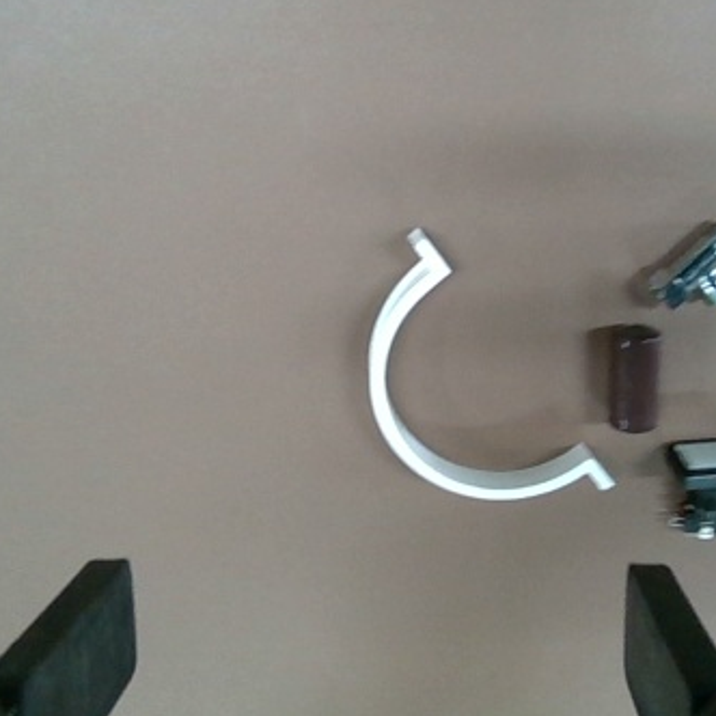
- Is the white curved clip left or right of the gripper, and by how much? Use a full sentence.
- The arm's lateral step to align the jaws with the white curved clip is 6.6 centimetres to the right.
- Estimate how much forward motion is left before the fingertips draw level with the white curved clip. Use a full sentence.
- In the gripper's forward direction, the gap from the tips to the white curved clip measures 34.8 centimetres.
